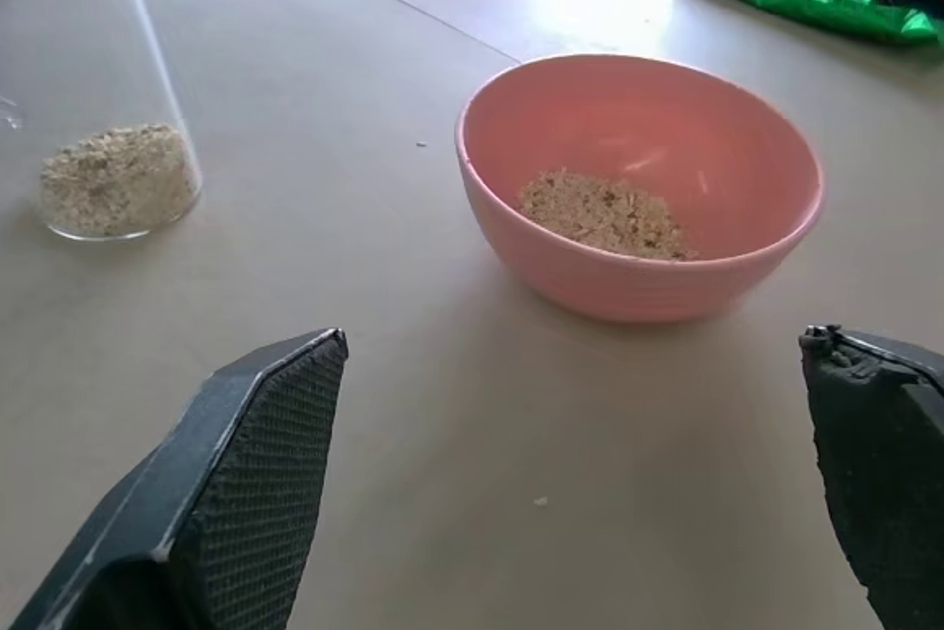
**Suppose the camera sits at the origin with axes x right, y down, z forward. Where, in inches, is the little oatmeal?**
(-6.2, -2.2, 9.7)

